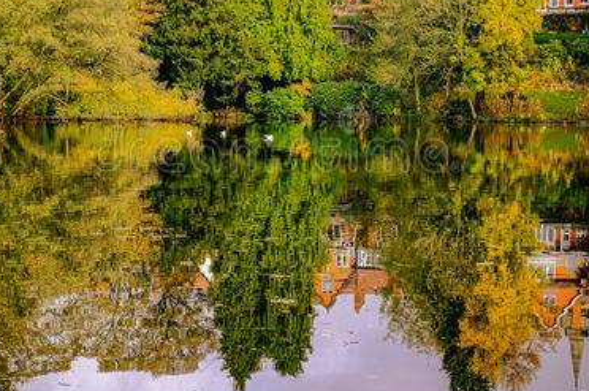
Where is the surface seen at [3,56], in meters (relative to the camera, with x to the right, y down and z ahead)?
(-12.33, -5.91, 37.81)

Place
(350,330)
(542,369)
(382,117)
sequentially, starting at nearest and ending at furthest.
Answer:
(542,369) < (350,330) < (382,117)

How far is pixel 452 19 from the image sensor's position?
4398cm

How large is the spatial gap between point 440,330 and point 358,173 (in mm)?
12702

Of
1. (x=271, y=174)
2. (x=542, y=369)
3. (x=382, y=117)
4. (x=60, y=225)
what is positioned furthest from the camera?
(x=382, y=117)

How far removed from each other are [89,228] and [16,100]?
31.9 m

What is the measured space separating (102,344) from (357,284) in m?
3.08

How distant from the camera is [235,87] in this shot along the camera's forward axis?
50.4m

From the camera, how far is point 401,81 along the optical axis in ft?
156

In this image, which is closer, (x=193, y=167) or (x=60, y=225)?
(x=60, y=225)

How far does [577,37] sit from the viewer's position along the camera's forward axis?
4855 cm

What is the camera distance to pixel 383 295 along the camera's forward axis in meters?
8.79

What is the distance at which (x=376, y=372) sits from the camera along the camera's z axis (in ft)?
21.8

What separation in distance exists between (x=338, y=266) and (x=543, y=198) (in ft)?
24.1

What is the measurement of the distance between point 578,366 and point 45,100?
37.9 metres

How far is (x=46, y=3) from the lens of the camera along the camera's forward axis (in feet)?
124

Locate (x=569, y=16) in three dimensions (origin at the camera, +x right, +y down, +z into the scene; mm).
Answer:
(17336, -11286, 56404)

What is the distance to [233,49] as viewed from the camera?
4892 centimetres

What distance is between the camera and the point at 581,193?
16570 mm

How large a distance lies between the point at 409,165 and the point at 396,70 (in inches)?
997

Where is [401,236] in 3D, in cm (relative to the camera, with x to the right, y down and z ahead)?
(139, 53, 1176)

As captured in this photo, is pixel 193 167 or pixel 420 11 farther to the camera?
pixel 420 11
